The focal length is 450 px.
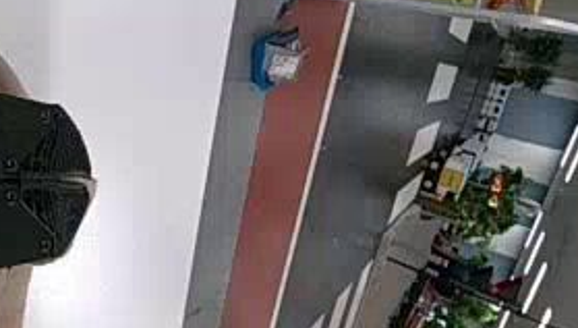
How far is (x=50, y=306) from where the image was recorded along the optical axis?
0.38 meters

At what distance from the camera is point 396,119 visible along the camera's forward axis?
5120 millimetres

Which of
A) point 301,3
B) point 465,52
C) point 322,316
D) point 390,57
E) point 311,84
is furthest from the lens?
point 465,52

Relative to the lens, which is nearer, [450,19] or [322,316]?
[322,316]

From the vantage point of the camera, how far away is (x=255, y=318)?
10.498ft

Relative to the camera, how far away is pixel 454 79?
7.87 metres

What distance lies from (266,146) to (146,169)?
6.809 feet

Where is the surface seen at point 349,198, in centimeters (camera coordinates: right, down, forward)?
(56.8, 33.4, 442.2)

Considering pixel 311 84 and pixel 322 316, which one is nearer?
pixel 311 84

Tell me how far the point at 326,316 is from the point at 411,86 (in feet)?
9.15

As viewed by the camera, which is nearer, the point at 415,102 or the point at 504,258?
the point at 415,102

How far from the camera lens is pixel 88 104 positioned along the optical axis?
35.1cm

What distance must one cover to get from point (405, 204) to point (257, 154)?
18.358ft

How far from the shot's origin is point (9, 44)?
0.917 ft

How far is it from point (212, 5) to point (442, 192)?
8.67 meters

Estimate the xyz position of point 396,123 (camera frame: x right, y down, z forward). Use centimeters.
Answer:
(118.0, -44.5, 516.8)

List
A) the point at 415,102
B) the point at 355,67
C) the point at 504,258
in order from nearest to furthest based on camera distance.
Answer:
the point at 355,67 < the point at 415,102 < the point at 504,258

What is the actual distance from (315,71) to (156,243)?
2.41 metres

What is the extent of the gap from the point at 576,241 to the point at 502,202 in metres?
1.36

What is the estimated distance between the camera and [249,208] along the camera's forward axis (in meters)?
2.55

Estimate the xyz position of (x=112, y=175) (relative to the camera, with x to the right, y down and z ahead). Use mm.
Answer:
(-162, 10, 399)

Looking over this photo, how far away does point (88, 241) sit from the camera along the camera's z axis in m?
0.40

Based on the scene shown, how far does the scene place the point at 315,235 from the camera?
3.86 metres
